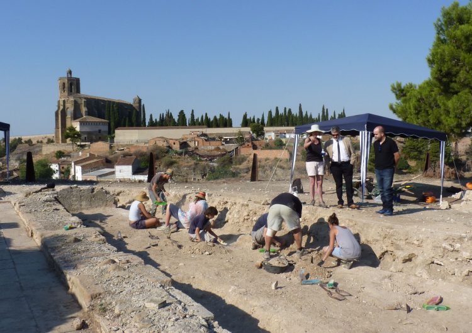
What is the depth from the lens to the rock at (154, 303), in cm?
434.8
